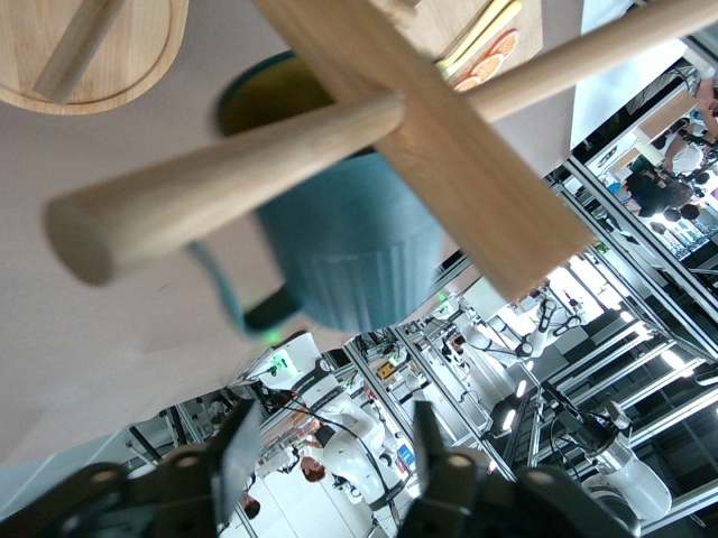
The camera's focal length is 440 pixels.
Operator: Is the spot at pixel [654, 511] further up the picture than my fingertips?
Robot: No.
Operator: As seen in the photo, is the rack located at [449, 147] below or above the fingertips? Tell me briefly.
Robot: In the photo, the rack located at [449, 147] is above the fingertips.
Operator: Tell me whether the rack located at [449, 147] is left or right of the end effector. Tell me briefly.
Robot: With respect to the fingers, the rack located at [449, 147] is located on the right.
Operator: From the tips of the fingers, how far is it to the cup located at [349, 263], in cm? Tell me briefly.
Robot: The distance from the fingertips to the cup located at [349, 263] is 6.8 cm.
